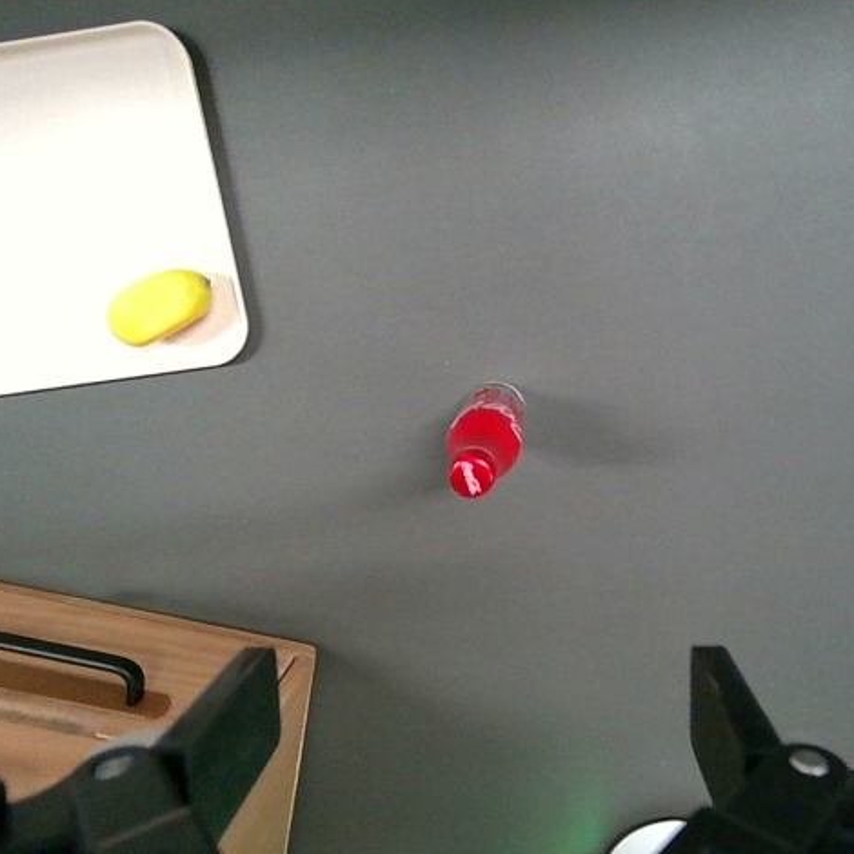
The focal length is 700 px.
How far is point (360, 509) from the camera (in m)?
0.613
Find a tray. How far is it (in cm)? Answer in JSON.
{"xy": [206, 200], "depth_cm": 55.6}
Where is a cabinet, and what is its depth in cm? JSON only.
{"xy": [208, 658], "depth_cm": 58.2}
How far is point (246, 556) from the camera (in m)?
0.624
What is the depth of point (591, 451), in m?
0.599
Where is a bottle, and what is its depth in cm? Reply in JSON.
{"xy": [482, 442], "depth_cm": 44.4}
